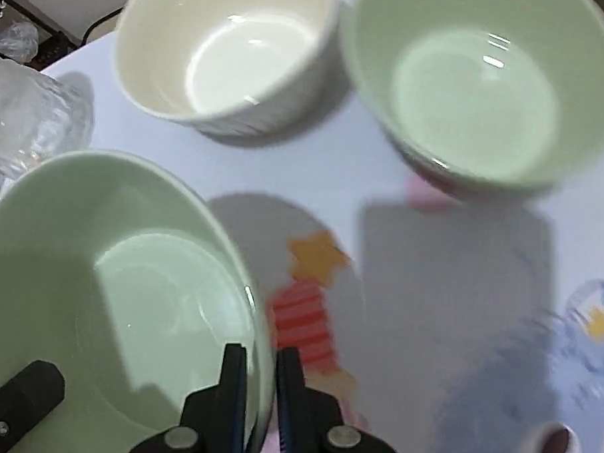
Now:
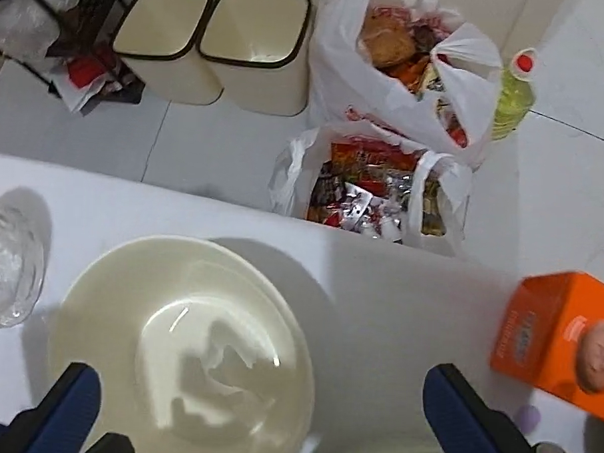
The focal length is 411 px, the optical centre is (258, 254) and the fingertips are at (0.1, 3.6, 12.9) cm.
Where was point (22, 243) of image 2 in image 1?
[69, 100]
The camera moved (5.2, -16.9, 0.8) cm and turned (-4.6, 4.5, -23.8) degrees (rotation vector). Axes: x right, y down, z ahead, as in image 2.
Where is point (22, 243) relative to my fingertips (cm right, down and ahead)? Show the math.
In image 1: (69, 100)
Lens distortion: too large to triangulate
Depth by eye ≈ 21.3 cm
Right of the camera ≈ -13.9 cm
Down from the camera ≈ -0.6 cm
Offset = (right, down, depth) − fingertips = (-13.9, -0.6, 21.3) − (0.1, 3.6, 12.9) = (-14.0, -4.2, 8.4) cm
Between the fingers? no
